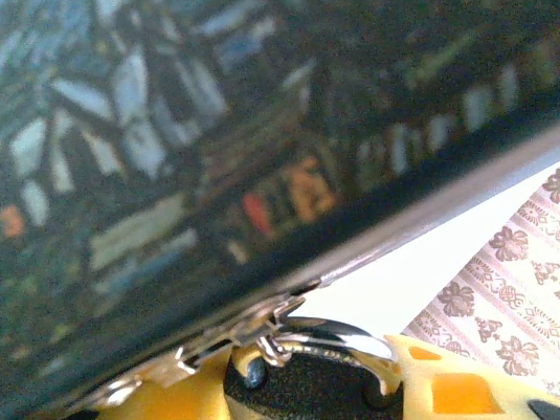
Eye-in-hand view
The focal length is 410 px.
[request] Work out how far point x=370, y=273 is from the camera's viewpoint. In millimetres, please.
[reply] 474 mm
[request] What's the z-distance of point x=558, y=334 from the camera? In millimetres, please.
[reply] 638 mm
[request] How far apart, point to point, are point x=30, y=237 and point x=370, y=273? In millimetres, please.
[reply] 449 mm
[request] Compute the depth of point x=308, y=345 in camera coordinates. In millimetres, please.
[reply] 67 mm
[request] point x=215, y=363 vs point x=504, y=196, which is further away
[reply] Point x=504, y=196
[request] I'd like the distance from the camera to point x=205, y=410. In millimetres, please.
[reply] 66 mm
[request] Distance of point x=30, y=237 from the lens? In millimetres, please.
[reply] 51 mm
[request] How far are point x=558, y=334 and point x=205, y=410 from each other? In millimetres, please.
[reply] 760 mm
